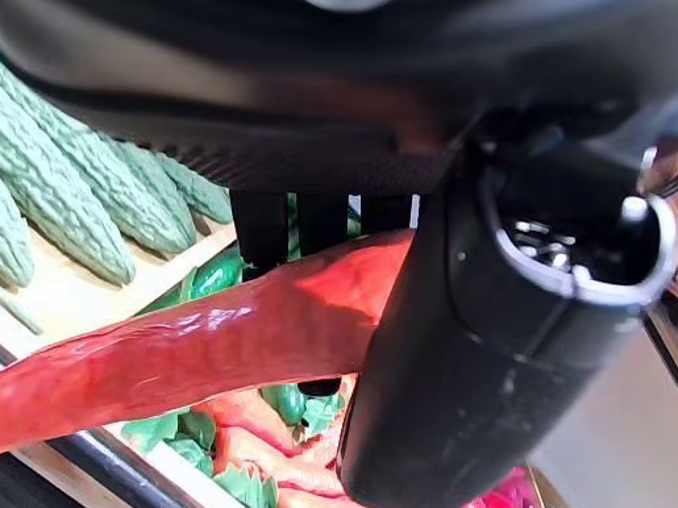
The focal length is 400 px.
camera to the spot at pixel column 391, row 502 distance pls
3.0 inches
How far is the spot at pixel column 391, row 502 from the spot at pixel column 179, row 9?
3.3 inches
Seen from the camera, which is farther off, the spot at pixel column 486, row 273 or the spot at pixel column 71, row 361?
the spot at pixel column 71, row 361
Find out if the spot at pixel column 175, row 54 is farther than 0.88 inches from the camera
yes
